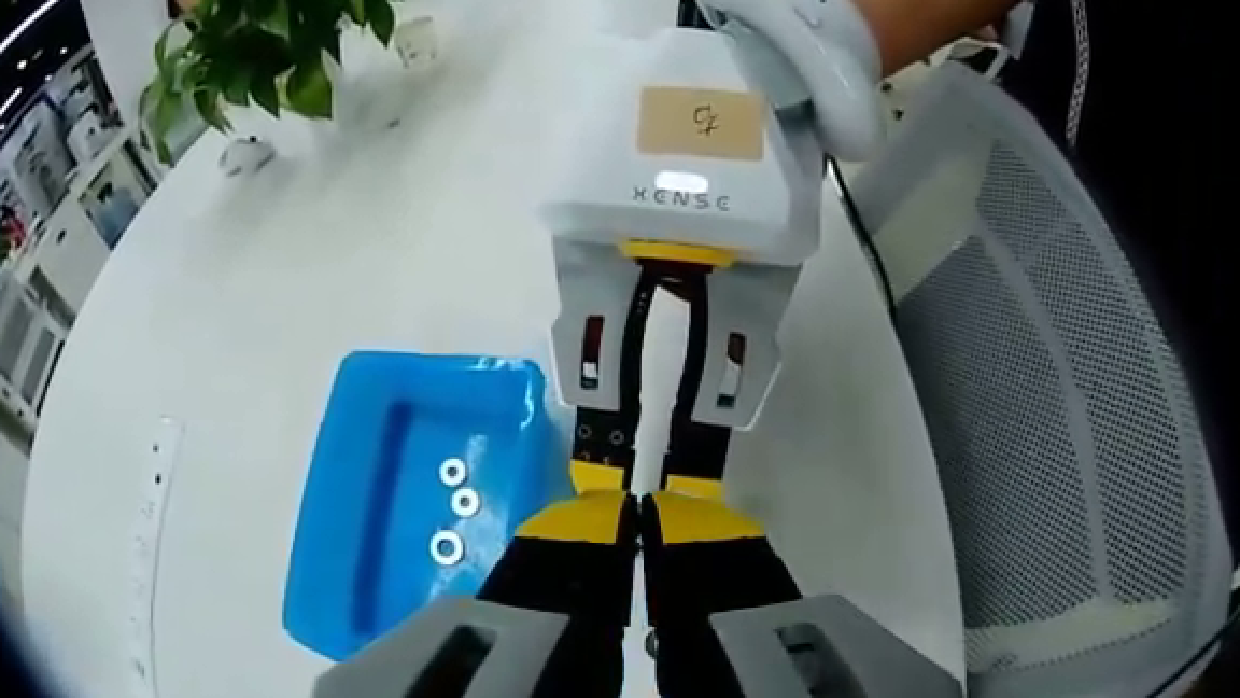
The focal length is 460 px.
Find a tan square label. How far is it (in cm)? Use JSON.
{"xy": [685, 121], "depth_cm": 8.8}
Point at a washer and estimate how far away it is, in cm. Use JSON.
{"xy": [446, 543], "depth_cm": 20.0}
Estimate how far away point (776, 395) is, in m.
0.255
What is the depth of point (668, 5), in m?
0.744
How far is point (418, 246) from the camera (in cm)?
34.7
